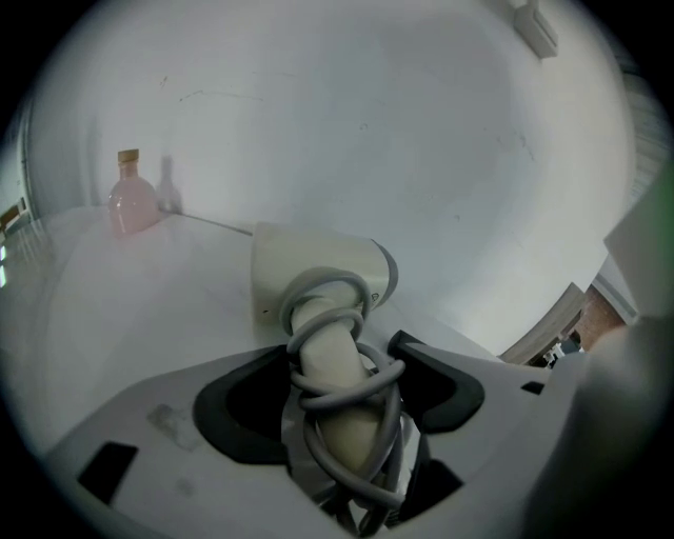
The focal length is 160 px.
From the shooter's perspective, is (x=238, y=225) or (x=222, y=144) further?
(x=238, y=225)

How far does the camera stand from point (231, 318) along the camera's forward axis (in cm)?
11.0

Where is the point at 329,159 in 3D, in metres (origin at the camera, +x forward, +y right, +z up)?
(0.172, -0.013, 0.133)

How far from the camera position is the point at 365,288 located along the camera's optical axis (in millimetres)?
119

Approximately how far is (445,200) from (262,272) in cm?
25.0

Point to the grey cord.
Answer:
(354, 442)

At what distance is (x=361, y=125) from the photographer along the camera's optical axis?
0.149 meters

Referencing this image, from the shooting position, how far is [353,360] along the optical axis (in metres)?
0.089

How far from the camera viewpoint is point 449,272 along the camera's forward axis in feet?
0.875

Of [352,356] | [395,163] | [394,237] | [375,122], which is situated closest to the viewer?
[352,356]

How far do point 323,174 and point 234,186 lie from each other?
127 millimetres

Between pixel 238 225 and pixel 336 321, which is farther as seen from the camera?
pixel 238 225

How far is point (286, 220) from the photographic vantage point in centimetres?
21.4

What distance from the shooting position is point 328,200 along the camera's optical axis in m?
0.201

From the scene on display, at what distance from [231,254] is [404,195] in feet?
0.766

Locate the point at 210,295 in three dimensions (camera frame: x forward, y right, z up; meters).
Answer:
(0.117, -0.114, -0.024)

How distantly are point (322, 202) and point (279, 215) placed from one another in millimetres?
64

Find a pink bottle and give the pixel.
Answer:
[134,199]

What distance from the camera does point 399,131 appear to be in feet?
0.493

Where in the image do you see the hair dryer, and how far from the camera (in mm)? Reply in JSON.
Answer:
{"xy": [315, 279], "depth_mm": 107}
